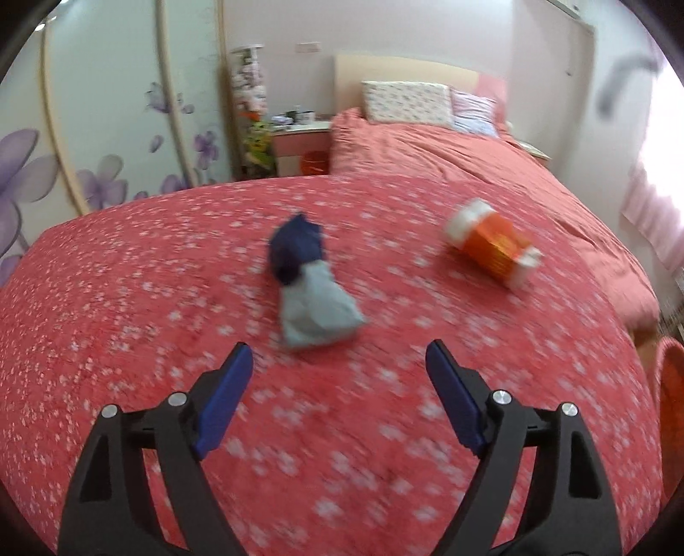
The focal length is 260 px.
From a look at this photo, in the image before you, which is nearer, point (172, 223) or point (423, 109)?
point (172, 223)

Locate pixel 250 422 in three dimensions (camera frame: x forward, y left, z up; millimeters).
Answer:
(130, 52, -83)

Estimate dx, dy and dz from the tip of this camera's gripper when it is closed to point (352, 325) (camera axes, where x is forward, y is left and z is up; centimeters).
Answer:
(2.9, -0.7, 0.7)

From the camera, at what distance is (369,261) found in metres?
0.225

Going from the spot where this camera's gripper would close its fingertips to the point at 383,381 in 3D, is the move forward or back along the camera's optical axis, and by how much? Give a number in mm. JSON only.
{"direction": "forward", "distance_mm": 19}

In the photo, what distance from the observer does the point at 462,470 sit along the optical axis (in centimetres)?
10.6

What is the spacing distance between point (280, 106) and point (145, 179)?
50.51 inches

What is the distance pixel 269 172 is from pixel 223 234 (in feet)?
6.267

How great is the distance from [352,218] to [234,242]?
0.407ft

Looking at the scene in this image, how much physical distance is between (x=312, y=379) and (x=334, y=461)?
0.172ft

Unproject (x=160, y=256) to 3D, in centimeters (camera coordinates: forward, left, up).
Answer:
(23.7, 19.5, 2.6)

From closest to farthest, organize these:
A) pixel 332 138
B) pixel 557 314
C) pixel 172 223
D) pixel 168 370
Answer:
pixel 168 370 < pixel 557 314 < pixel 172 223 < pixel 332 138

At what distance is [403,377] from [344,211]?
0.192 meters

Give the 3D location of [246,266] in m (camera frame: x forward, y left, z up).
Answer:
(0.222, 0.083, 0.012)

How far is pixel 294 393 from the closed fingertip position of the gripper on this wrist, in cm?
4.5

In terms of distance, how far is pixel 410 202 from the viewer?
30.0cm

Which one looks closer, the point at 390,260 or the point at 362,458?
the point at 362,458

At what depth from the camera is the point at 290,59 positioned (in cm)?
144.4

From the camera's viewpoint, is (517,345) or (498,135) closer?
(517,345)

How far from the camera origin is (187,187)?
1.312 metres

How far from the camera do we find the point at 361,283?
0.678 ft

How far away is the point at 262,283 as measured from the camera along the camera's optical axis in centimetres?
20.7

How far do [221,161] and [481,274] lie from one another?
201.4cm

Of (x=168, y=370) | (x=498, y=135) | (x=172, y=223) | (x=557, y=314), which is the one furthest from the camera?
(x=498, y=135)

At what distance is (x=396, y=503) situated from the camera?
9.7cm

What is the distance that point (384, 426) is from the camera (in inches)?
5.13

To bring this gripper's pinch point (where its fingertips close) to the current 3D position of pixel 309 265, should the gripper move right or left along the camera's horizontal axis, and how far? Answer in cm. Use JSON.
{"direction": "left", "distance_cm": 2.1}
